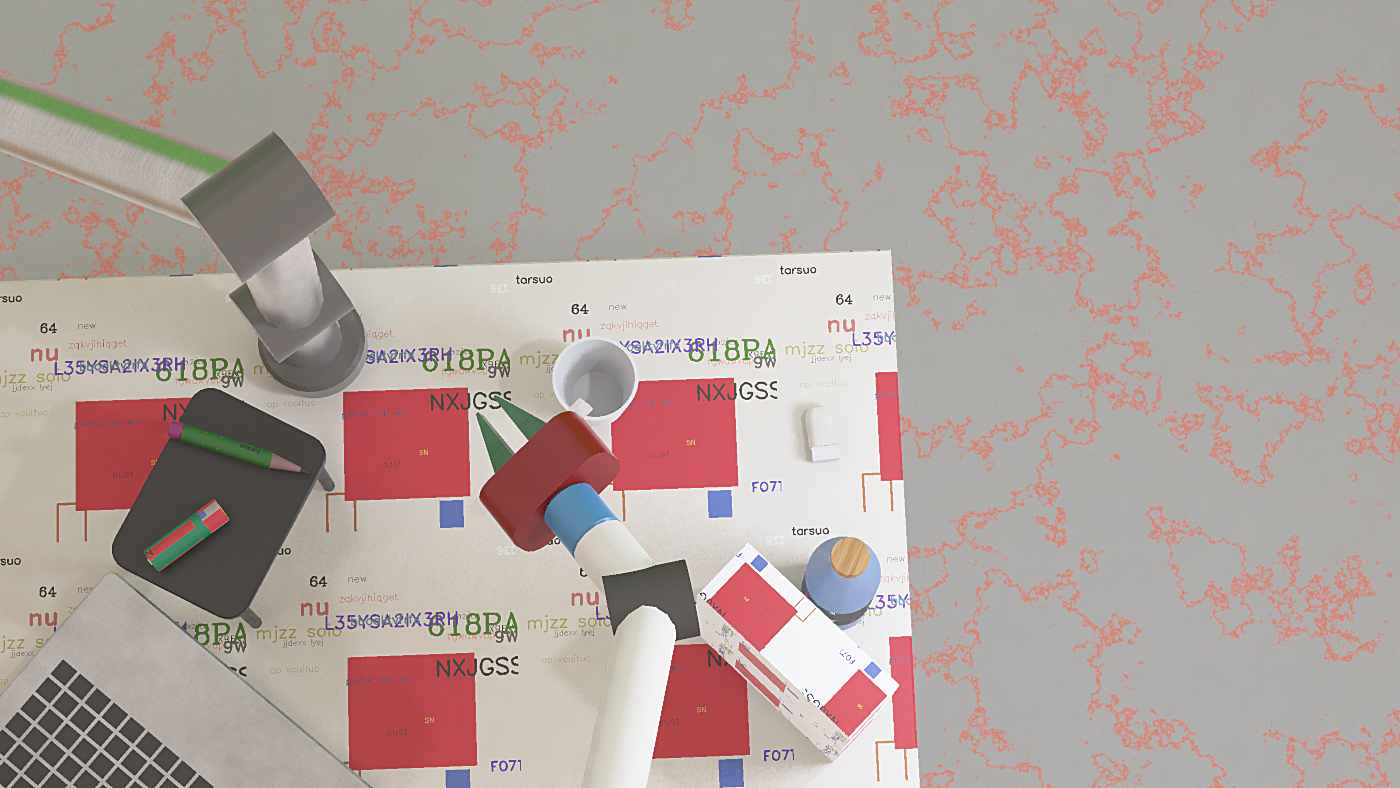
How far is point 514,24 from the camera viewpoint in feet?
11.231

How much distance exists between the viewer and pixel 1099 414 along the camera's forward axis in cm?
334.1

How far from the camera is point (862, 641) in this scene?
8.483ft

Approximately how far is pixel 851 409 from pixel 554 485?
0.430m

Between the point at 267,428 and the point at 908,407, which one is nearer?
the point at 267,428

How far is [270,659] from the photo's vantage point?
8.456 ft

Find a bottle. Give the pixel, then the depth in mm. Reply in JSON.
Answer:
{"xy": [842, 580], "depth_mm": 2397}

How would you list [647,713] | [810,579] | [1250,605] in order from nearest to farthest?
[647,713]
[810,579]
[1250,605]

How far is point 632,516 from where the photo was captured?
8.547 ft

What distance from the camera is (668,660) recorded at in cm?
218.9

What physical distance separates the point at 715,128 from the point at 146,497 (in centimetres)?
111.0

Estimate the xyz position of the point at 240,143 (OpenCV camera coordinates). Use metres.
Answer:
(-0.510, -0.278, 3.392)

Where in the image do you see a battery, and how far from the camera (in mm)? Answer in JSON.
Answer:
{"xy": [186, 535], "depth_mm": 2441}

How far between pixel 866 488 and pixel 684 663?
21.6 cm

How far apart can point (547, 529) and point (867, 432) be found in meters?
0.419

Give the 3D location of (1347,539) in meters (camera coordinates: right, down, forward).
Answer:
(0.703, 0.158, 3.316)

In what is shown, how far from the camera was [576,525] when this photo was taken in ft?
7.398

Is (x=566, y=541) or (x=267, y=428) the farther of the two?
(x=267, y=428)

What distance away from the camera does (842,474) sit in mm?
2614
